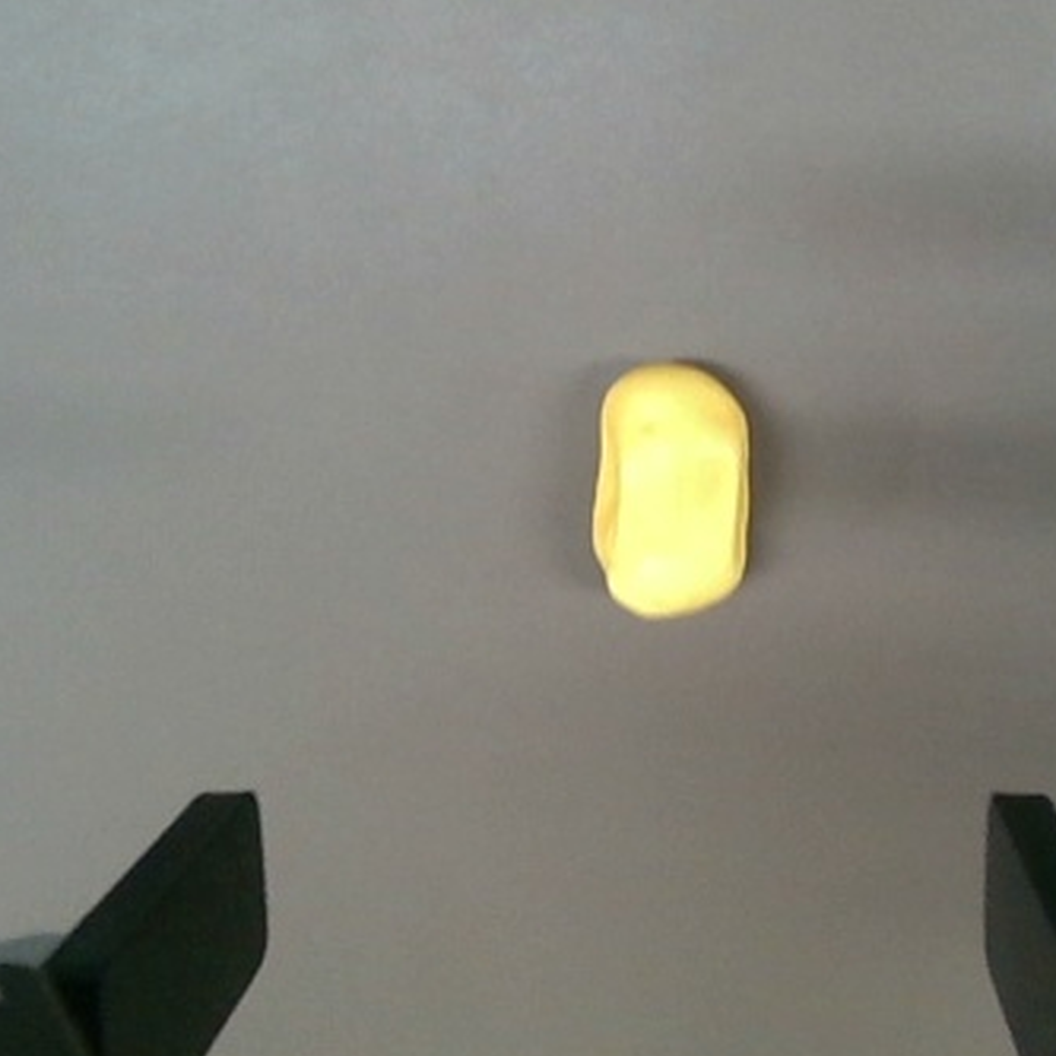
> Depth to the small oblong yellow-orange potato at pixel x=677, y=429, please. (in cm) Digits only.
41.8
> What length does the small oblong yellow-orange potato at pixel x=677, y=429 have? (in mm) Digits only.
90
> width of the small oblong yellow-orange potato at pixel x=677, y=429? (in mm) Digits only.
52
